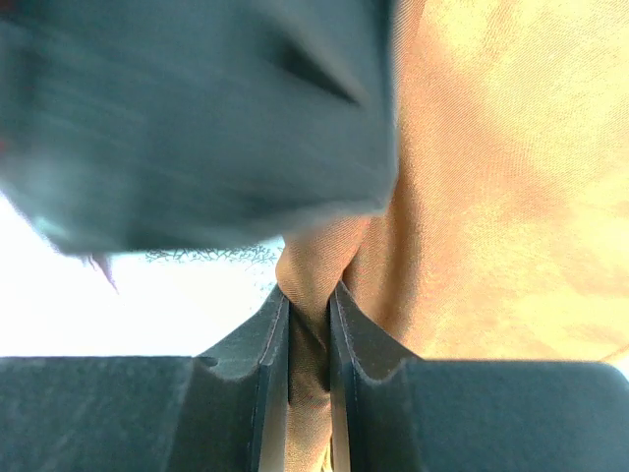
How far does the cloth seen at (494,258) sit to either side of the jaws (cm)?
7.7 to the right
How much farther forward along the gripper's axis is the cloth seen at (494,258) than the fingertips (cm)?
1.8
